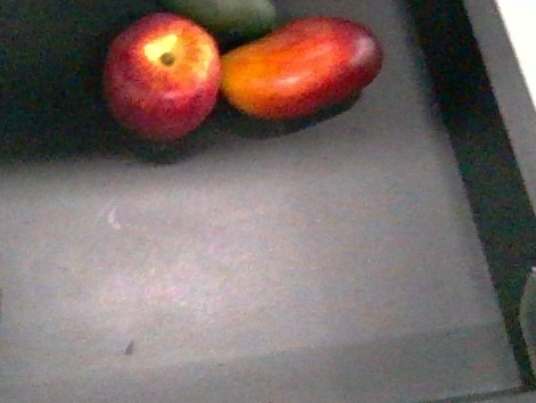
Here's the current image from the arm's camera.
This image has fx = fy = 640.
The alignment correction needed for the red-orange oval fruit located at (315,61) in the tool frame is 6 centimetres to the right and 9 centimetres down.
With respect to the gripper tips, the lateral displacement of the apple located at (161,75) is 4 centimetres to the left.
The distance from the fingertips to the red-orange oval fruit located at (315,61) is 34 centimetres.
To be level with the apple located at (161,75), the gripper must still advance 29 centimetres.
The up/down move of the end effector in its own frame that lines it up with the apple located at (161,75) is 9 centimetres down.
